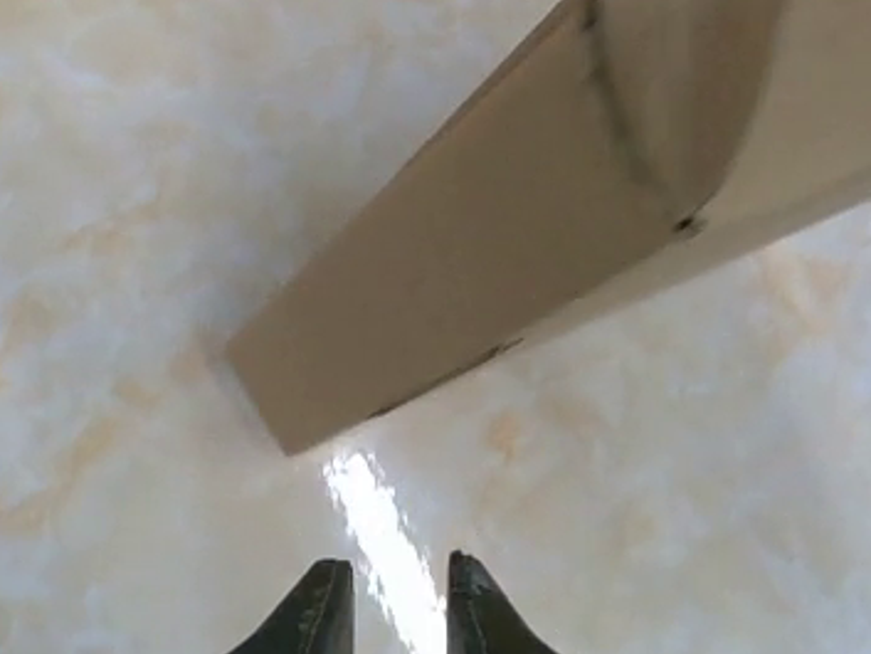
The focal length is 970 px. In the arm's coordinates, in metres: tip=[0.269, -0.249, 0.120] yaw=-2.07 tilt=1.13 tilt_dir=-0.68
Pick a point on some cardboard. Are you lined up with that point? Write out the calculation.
Cardboard: at (741, 80)
Spot straight below the gripper: (251, 618)
Offset right in the picture ≈ 0.022 m
Offset up in the picture ≈ 0.055 m
Picture right, in the arm's axes = (cos(yaw), sin(yaw)) = (cos(-2.07), sin(-2.07)) = (-0.479, -0.878)
Picture up, in the arm's axes = (-sin(yaw), cos(yaw)) = (0.878, -0.479)
Move = offset right × picture right + offset up × picture up = 0.022 × (-0.479, -0.878) + 0.055 × (0.878, -0.479) = (0.038, -0.046) m
New position = tip + move = (0.269, -0.249) + (0.038, -0.046) = (0.307, -0.295) m
Distance to move = √(0.038² + (-0.046)²) = 0.060 m
Lined up (within 0.02 m)? 0.060 ≥ 0.02, so no
